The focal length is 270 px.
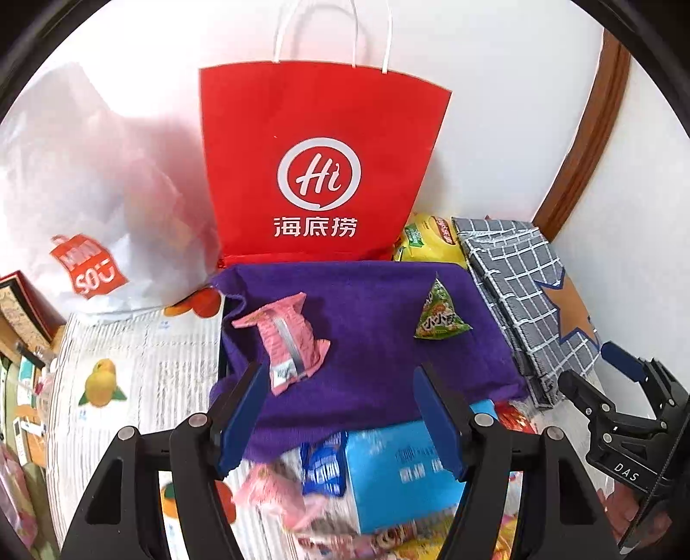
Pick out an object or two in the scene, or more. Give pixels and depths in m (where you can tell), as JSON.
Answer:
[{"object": "white plastic bag", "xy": [86, 194]}, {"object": "red paper bag", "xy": [323, 172], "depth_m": 0.242}]

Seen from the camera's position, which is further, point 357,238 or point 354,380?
point 357,238

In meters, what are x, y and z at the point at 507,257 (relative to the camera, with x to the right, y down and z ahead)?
(0.302, -0.076, 0.408)

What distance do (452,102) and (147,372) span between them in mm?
539

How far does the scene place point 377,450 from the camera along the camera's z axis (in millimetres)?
179

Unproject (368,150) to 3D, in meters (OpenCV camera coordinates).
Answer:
(0.027, -0.145, 0.228)

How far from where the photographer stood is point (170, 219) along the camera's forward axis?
23.8 cm

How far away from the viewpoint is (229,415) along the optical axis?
0.246 ft

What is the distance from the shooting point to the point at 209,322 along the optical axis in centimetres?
29.5

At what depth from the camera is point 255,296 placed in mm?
321

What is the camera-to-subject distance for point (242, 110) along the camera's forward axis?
0.564 ft

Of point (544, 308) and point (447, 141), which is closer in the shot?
point (447, 141)

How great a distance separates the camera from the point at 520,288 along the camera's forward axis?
14.90 inches

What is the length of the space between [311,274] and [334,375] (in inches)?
5.16

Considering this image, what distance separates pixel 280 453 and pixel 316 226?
0.788 ft

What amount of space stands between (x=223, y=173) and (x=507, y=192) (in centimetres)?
52.6

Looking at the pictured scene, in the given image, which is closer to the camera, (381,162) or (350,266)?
(381,162)

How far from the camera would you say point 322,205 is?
0.896ft
